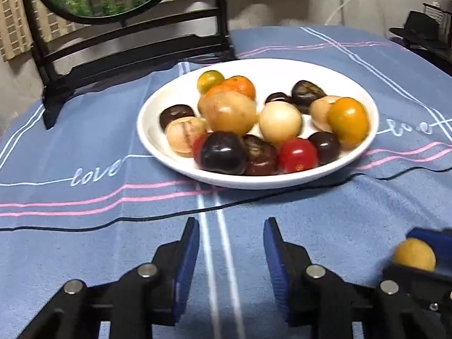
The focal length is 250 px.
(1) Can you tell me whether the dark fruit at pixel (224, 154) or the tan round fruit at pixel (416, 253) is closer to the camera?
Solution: the tan round fruit
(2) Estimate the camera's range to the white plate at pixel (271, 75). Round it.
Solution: 34 centimeters
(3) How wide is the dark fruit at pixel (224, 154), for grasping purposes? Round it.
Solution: 3 centimeters
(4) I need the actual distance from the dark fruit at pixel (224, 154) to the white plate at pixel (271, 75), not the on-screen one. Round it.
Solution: 21 centimeters
